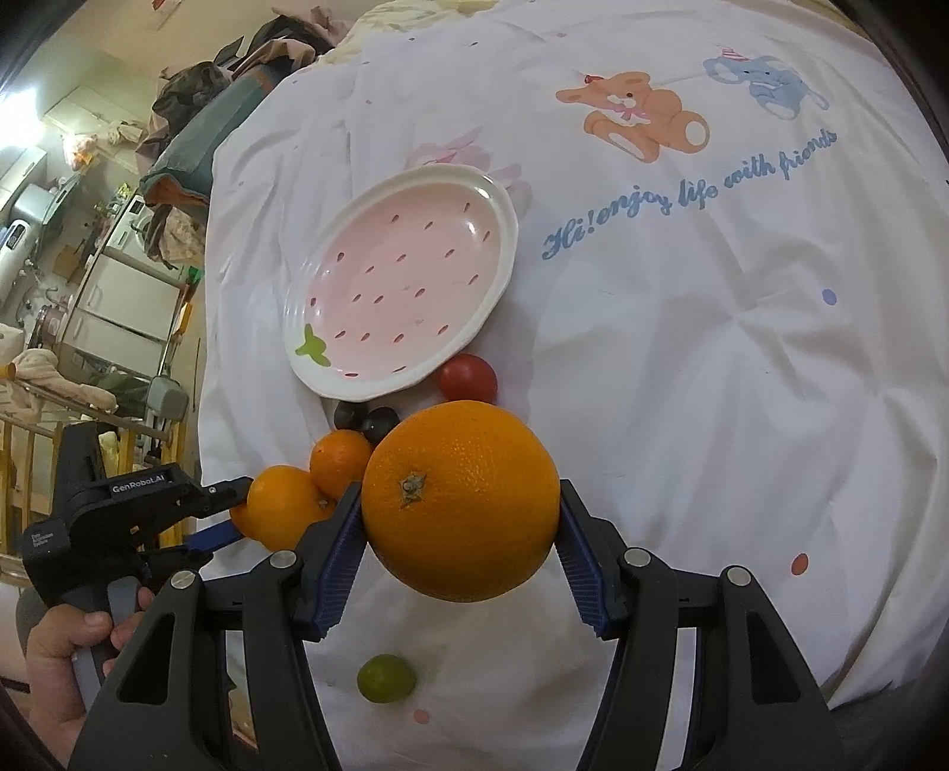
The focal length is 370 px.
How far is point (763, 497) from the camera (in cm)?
11.4
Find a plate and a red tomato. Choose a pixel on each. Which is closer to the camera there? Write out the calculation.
Plate: pixel (404, 285), depth ≈ 26.3 cm
Red tomato: pixel (467, 380), depth ≈ 19.3 cm
Depths: 19.3 < 26.3
Closer: red tomato
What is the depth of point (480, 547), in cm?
8.6
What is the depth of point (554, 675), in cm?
12.9
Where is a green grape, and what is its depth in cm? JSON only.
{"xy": [386, 678], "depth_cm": 14.9}
